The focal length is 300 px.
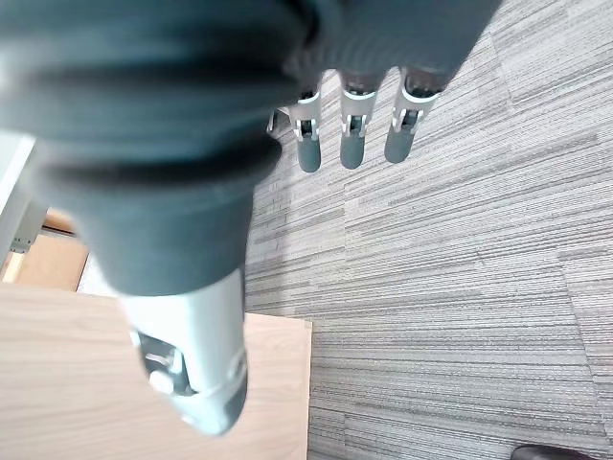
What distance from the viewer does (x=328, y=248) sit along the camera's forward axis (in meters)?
0.836

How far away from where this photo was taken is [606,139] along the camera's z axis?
1.585 ft

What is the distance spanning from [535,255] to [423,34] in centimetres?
59.6

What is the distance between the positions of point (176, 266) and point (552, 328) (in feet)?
2.025

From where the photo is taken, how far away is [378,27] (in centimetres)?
6.7

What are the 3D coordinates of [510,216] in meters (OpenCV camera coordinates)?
(0.402, -0.052, 0.558)

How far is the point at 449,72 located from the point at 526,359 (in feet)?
1.865

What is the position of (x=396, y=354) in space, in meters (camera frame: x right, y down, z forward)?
(0.217, 0.228, 0.632)

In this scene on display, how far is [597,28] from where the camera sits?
52.4cm

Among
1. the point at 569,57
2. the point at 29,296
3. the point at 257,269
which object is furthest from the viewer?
the point at 257,269

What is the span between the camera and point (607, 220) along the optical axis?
463 millimetres

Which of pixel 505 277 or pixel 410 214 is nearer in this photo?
pixel 505 277

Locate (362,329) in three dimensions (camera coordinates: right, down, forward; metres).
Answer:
(0.163, 0.196, 0.701)

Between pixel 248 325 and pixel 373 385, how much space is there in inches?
11.57

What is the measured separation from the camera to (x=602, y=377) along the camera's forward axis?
0.422 m

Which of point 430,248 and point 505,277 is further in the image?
point 430,248

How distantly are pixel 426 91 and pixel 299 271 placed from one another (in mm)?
783

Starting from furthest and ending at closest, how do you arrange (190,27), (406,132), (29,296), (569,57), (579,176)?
(569,57), (579,176), (29,296), (406,132), (190,27)

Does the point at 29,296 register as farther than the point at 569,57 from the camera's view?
No

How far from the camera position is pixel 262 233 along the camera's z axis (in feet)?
3.498

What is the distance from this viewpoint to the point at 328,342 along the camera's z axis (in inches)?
29.53

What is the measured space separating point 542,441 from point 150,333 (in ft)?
2.020

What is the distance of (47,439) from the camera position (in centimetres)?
38.7
